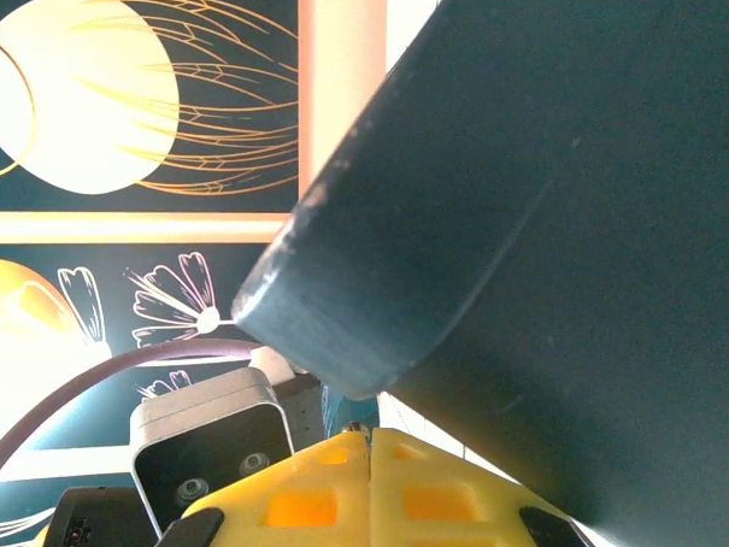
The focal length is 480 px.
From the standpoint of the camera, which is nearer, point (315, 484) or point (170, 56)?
point (315, 484)

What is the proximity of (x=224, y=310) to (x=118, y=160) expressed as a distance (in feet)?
0.82

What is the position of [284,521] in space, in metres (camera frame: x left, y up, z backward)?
(0.012, -0.037, -0.069)

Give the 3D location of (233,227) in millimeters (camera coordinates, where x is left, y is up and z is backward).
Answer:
(188, 66, -678)

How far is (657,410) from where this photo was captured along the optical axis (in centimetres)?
6.2

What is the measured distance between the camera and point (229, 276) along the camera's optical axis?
68.8 centimetres

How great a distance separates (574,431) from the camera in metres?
0.06

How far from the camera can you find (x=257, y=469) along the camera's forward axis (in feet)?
0.46

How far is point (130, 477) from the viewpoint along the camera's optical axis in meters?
0.72

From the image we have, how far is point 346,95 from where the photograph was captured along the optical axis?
66.9 cm

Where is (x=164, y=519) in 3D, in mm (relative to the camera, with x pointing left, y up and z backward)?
(56, -69, -130)

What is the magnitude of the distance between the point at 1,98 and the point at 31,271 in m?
0.23

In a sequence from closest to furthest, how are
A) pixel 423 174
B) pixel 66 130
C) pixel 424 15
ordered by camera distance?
pixel 423 174 → pixel 424 15 → pixel 66 130

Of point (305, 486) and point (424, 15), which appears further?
point (424, 15)

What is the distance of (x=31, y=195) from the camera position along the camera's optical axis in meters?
0.63

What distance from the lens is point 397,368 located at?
0.202ft

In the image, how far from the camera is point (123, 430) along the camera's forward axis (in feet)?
2.30

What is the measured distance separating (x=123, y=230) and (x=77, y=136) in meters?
0.14

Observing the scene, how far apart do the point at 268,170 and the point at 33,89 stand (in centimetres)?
31.6

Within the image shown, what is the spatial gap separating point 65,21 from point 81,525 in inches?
25.50

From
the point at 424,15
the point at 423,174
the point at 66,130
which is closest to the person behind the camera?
the point at 423,174

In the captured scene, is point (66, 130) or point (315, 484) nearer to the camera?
point (315, 484)

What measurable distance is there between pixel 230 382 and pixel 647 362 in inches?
4.50
